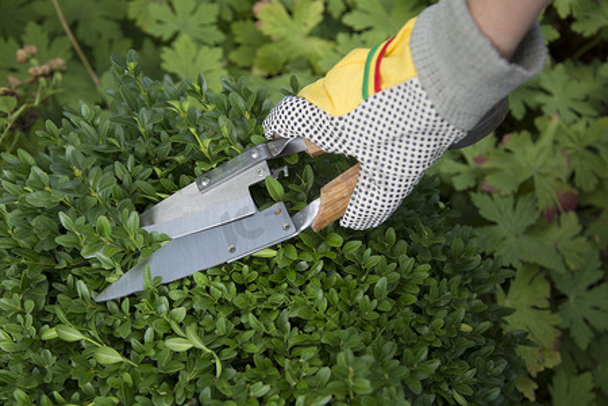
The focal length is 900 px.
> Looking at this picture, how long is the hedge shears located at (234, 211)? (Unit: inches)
10.9
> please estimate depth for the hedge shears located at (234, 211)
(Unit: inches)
21.7
